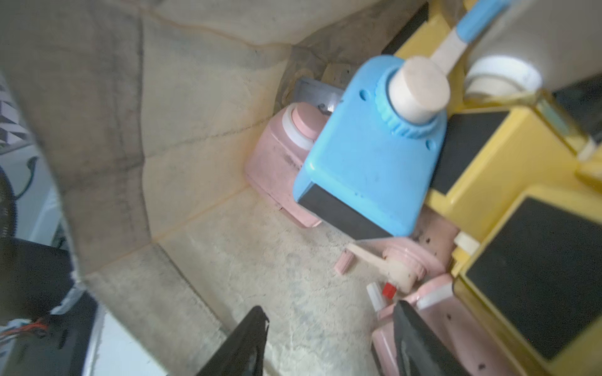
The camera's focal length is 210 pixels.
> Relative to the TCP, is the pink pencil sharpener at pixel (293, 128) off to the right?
no
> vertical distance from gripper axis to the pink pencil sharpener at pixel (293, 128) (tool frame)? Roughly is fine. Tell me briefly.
59 mm up in the wrist view.
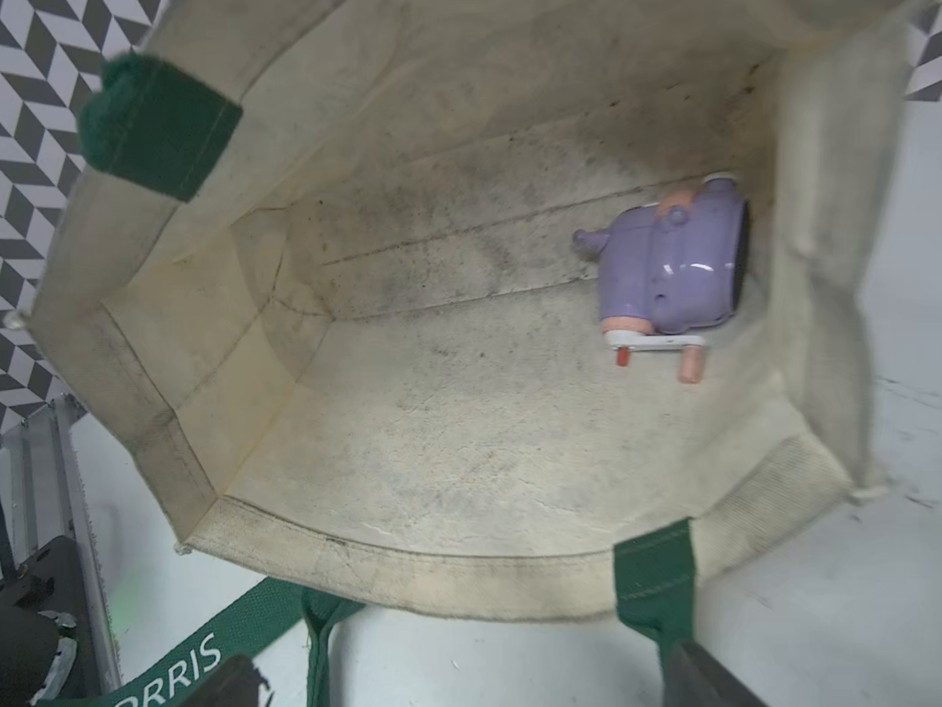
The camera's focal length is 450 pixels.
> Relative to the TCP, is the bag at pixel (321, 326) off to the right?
no
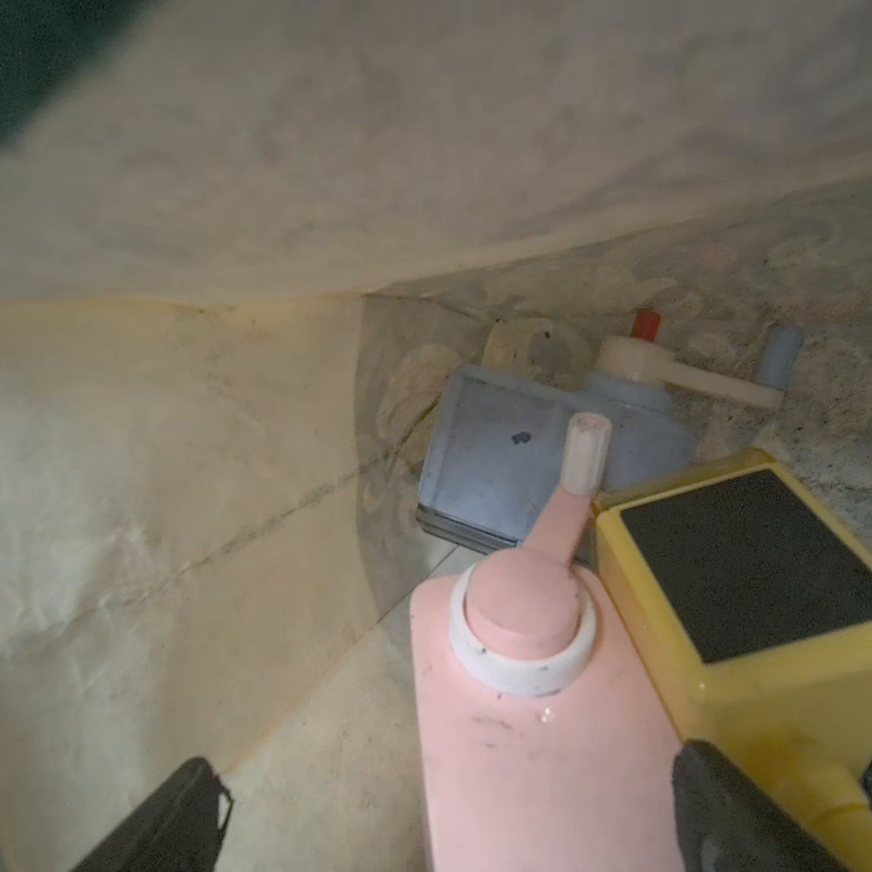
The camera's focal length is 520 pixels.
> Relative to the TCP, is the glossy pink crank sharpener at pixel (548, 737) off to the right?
yes
